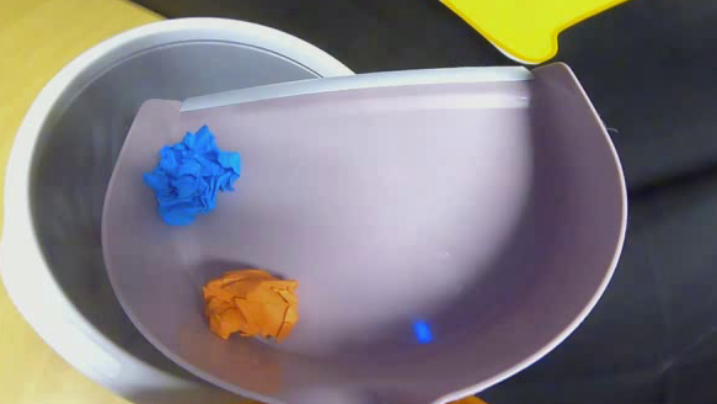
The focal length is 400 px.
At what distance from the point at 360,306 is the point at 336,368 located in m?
0.032

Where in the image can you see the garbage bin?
(63, 121)

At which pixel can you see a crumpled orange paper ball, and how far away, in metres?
(251,304), 0.150 metres

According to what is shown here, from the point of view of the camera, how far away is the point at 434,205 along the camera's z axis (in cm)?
16.9

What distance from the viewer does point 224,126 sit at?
0.181 meters

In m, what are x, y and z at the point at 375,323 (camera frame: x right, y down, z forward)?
(0.007, 0.056, 0.155)

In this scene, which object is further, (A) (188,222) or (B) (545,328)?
(A) (188,222)

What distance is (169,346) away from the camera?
115 millimetres

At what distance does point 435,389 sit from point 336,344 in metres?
0.052

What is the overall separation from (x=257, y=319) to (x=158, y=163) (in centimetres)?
9.4

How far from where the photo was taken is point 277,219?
173 millimetres

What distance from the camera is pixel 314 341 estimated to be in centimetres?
15.2

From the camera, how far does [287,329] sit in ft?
0.498

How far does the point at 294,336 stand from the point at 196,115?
0.129m

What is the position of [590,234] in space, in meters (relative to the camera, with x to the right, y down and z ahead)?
(0.091, 0.014, 0.135)

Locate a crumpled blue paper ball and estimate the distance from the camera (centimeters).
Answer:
(191,175), 16.9 centimeters

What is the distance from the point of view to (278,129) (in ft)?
0.585

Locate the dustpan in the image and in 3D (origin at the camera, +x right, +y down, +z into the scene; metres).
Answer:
[432,208], at (0.032, 0.003, 0.169)

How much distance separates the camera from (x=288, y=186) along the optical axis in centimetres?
17.6

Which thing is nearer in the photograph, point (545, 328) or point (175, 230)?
point (545, 328)
